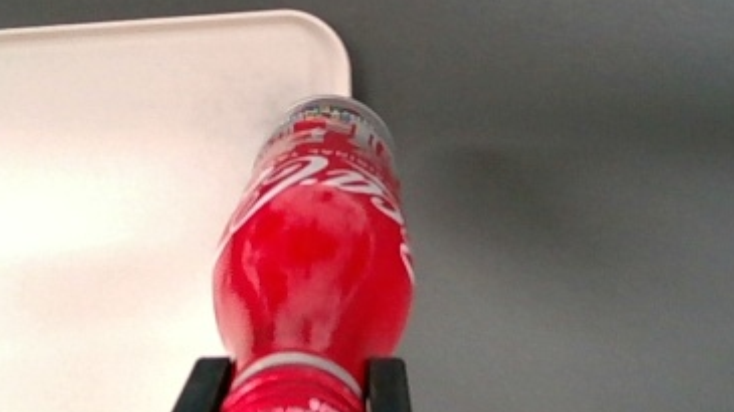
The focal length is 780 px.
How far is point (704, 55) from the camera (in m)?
0.406
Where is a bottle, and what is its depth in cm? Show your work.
Pixel: (310, 278)
Edge pixels: (219, 327), (403, 331)
Size in pixels = √((403 - 219)² + (331 - 327)²) = 184 px
True size ≈ 4.2 cm
Distance = focal length · true size / size in pixels = 780 · 4.2 / 184 = 17.8 cm
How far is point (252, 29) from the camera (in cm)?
42.5
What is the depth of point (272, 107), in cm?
42.4
